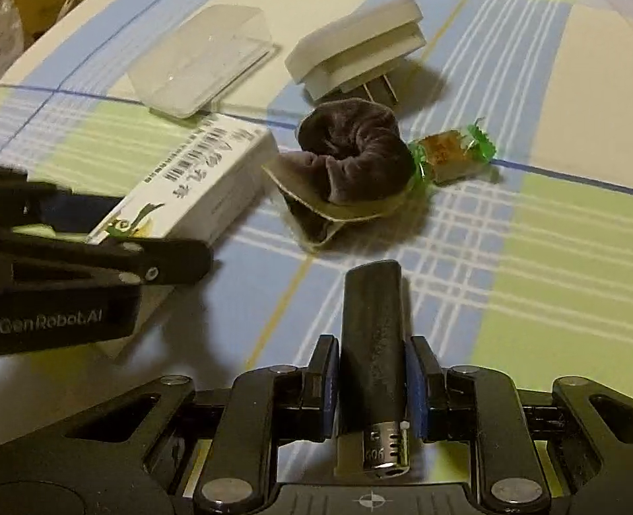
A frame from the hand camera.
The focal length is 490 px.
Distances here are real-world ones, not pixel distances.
point x=49, y=291 distance from point x=268, y=146 = 13.7 centimeters.
point x=362, y=428 distance from point x=223, y=332 = 8.7 centimeters.
point x=515, y=154 distance from point x=142, y=191 = 17.4 centimeters.
measured depth of point x=223, y=332 = 19.6 centimeters.
point x=177, y=407 depth estimate = 8.3 centimeters.
depth reading for point x=515, y=154 = 21.6 centimeters.
